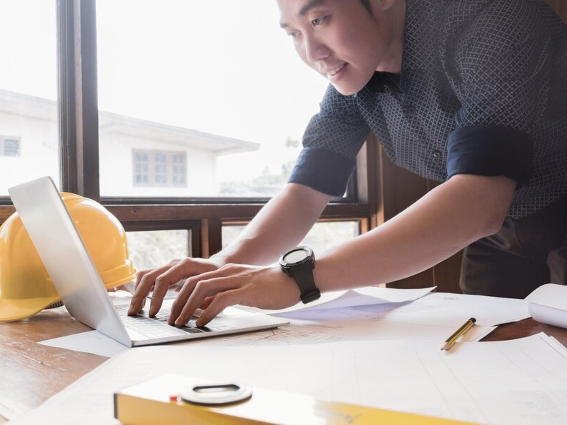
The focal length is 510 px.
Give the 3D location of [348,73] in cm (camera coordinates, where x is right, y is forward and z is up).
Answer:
(14, 112, 30)

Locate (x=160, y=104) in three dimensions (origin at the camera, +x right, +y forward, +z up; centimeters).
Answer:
(-41, 171, 36)

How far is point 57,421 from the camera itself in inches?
14.9

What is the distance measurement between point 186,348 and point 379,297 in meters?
0.46

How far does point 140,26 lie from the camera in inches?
65.7

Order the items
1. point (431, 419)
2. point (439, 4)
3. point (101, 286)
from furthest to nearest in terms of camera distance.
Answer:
point (439, 4), point (101, 286), point (431, 419)

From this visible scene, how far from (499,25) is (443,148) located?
341mm

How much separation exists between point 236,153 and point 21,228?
1082 mm

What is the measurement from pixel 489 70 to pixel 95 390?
2.53 ft

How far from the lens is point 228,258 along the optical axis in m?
1.05

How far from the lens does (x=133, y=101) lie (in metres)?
1.64

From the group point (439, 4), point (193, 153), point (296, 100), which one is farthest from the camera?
point (296, 100)

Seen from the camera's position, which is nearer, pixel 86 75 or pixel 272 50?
pixel 86 75

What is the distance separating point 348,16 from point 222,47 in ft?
3.09

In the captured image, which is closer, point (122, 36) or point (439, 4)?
point (439, 4)

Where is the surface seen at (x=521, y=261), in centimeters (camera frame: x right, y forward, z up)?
(59, 128, -12)

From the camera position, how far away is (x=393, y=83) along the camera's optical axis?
3.99 ft

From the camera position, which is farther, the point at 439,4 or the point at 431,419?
the point at 439,4

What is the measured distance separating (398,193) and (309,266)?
1.56m

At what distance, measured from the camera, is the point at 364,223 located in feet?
7.35

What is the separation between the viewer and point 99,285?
0.63 metres

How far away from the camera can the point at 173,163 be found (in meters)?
1.72

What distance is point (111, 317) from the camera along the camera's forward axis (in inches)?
25.3
